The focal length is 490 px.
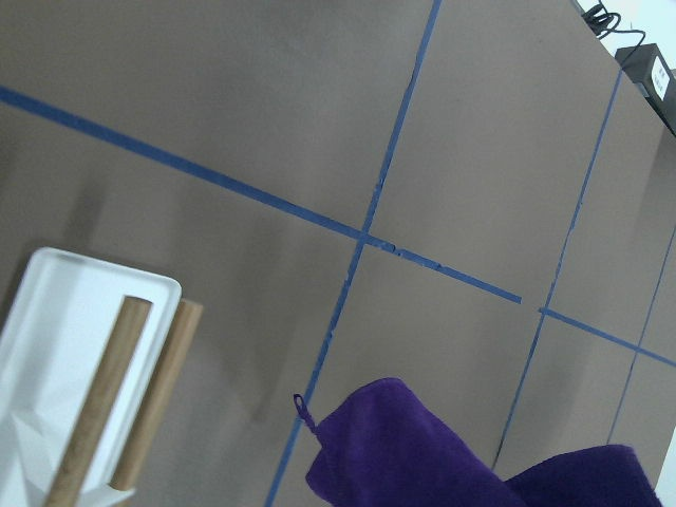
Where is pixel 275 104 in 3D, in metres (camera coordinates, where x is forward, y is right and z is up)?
(0.404, -0.052, 0.125)

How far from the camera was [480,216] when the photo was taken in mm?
590

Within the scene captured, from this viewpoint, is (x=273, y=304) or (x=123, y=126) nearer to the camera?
(x=123, y=126)

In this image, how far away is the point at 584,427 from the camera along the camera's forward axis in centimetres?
87.6

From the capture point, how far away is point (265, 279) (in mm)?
441

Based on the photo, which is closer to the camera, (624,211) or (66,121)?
(66,121)

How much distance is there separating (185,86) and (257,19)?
0.256 feet

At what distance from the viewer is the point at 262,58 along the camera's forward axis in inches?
15.26

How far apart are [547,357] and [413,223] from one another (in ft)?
1.223

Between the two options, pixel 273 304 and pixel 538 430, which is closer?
pixel 273 304

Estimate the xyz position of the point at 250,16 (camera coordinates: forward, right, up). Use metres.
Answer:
(0.374, -0.067, 0.183)

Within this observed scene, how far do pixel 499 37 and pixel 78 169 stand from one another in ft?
1.446

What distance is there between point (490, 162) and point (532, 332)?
288mm

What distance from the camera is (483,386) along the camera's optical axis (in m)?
0.687

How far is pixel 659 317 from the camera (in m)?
0.963

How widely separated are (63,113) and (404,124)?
0.981 feet

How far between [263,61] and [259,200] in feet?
0.362

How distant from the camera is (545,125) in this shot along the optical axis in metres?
0.618

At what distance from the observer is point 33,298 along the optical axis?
1.075 ft

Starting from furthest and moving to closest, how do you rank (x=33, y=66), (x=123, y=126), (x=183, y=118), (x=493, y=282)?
(x=493, y=282) > (x=183, y=118) > (x=123, y=126) > (x=33, y=66)

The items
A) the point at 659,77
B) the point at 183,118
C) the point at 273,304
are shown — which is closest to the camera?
the point at 183,118

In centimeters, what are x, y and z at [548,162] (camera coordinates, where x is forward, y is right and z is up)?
(64.3, 27.5, 12.3)

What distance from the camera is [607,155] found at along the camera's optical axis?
28.46 inches
